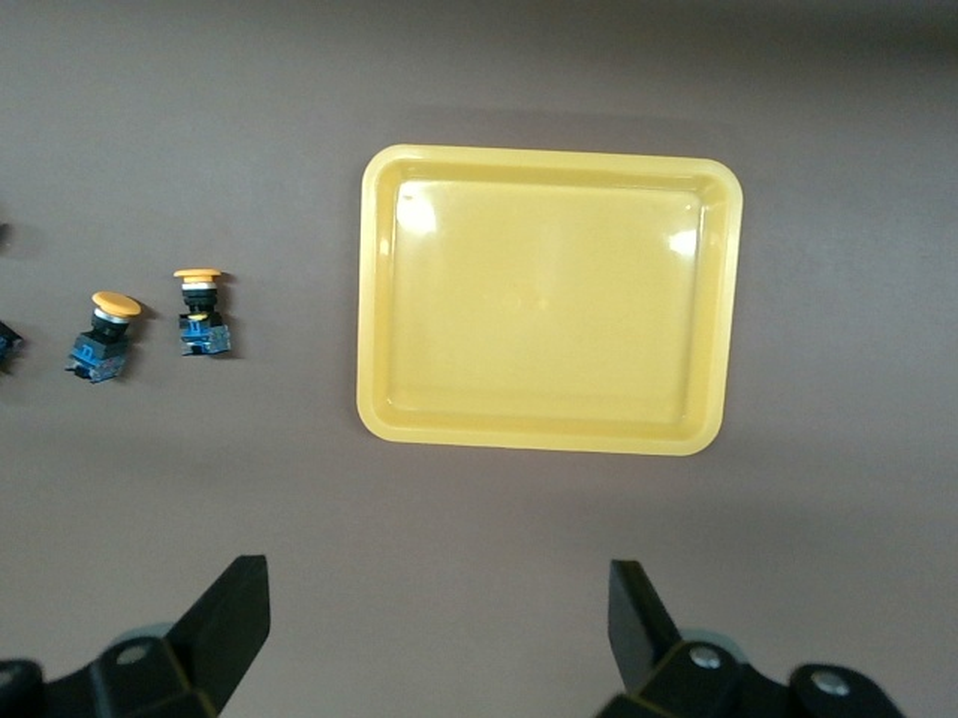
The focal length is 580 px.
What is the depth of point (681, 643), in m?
0.112
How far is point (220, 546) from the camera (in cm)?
57.9
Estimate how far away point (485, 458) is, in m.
0.561
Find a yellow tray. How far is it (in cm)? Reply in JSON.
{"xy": [547, 292], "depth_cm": 54.2}
